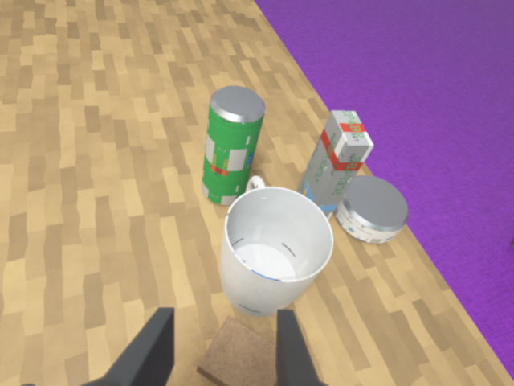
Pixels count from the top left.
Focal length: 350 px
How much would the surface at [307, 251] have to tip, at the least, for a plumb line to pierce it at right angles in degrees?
~86°.

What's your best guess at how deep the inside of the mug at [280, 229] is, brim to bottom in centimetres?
~9.0 cm.

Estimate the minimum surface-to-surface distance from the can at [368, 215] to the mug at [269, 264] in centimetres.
~8.3 cm.

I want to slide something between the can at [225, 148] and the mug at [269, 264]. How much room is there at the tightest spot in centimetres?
~1.4 cm.

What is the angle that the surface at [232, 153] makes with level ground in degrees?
~90°.

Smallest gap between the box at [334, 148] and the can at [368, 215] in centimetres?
~2.3 cm.

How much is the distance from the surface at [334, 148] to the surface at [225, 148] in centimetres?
~10.4 cm.

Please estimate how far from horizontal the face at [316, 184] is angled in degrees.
~90°.

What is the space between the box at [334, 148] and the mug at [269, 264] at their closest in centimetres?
~3.4 cm.

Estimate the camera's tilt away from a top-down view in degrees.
~40°.

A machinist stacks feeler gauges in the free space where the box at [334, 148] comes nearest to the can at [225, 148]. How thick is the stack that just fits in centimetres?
~6.0 cm.

